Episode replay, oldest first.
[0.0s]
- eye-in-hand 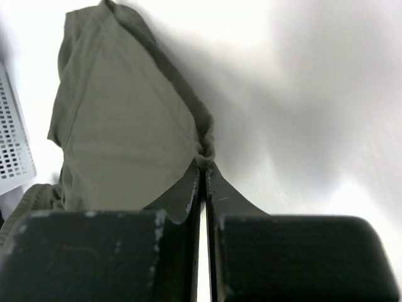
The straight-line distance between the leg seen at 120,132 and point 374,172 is 0.274 meters.
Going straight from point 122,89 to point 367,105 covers 0.267 meters.
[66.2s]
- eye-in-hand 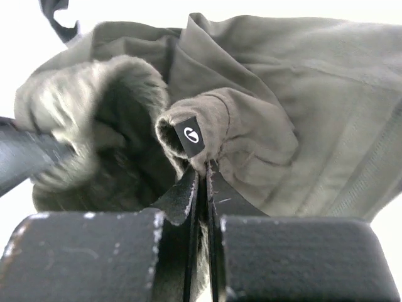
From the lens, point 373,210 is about 0.171 meters away.
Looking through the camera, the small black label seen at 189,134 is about 0.137 meters away.
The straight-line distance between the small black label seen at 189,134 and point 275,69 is 0.119 meters.
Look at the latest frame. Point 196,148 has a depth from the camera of 0.137 meters.
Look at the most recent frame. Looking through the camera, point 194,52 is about 0.224 meters away.
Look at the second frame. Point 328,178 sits 0.184 meters from the camera.
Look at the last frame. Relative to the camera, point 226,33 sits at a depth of 0.232 meters.
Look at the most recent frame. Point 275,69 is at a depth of 0.211 meters.
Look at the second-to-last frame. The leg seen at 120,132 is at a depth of 0.319 meters.
